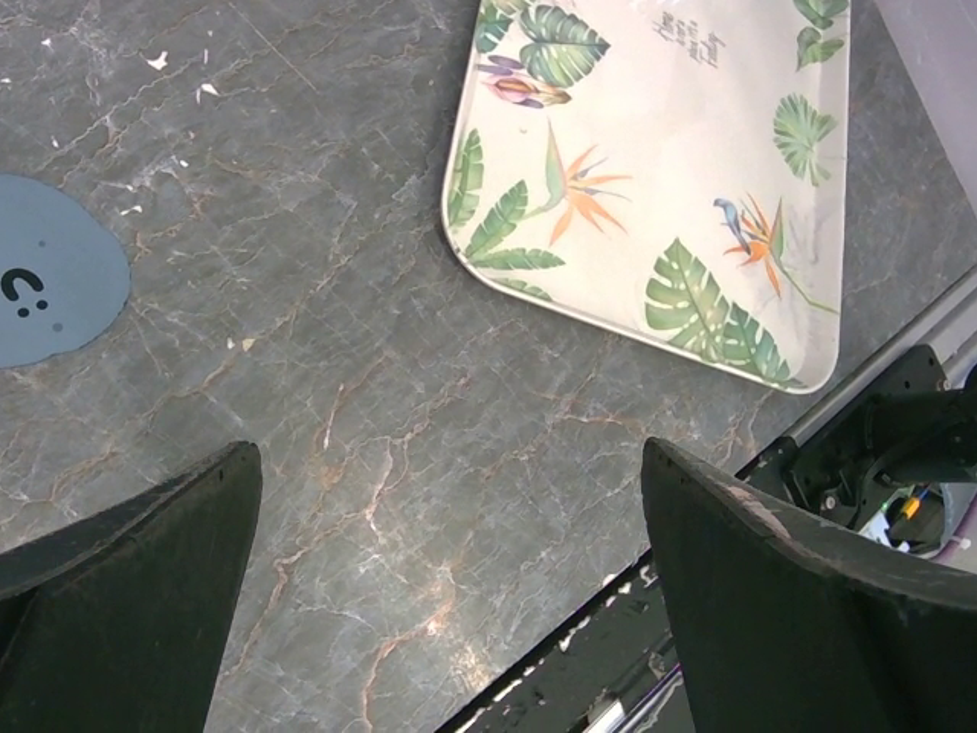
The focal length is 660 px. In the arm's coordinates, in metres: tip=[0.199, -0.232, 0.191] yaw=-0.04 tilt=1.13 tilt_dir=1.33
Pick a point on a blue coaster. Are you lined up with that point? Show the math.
Blue coaster: pixel (2, 268)
Where the gripper would land if it went straight down: (298, 480)
Offset right in the picture: about -0.128 m
Offset up in the picture: about 0.086 m
Picture right, in the arm's axes = (cos(yaw), sin(yaw)) = (cos(-0.04), sin(-0.04)) = (0.999, -0.040)
Picture up, in the arm's axes = (-sin(yaw), cos(yaw)) = (0.040, 0.999)
Move = offset right * picture right + offset up * picture up = -0.128 * (0.999, -0.040) + 0.086 * (0.040, 0.999) = (-0.124, 0.091) m
Goal = tip + move = (0.199, -0.232) + (-0.124, 0.091) = (0.075, -0.141) m
Distance to move = sqrt((-0.124)^2 + 0.091^2) = 0.154 m
Lined up (within 0.02 m)? 0.154 >= 0.02, so no
